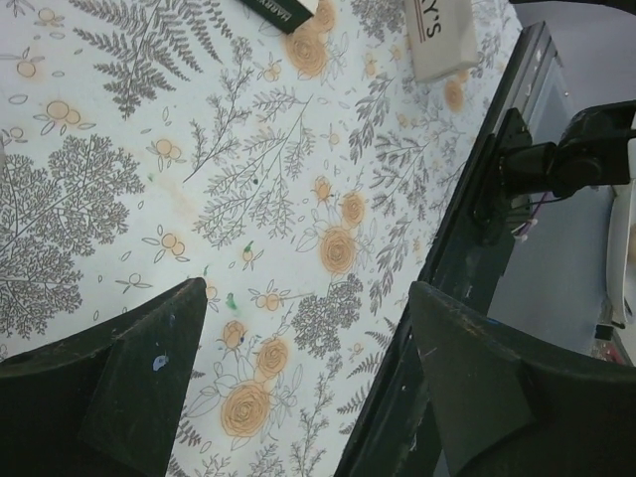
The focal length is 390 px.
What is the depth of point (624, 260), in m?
0.743
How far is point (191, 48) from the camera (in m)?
0.264
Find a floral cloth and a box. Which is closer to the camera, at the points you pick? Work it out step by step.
Floral cloth: at (184, 139), depth ≈ 26.0 cm
Box: at (440, 25), depth ≈ 37.8 cm
Compare the depths: 26.0 < 37.8
Closer: floral cloth
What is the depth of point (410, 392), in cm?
40.1
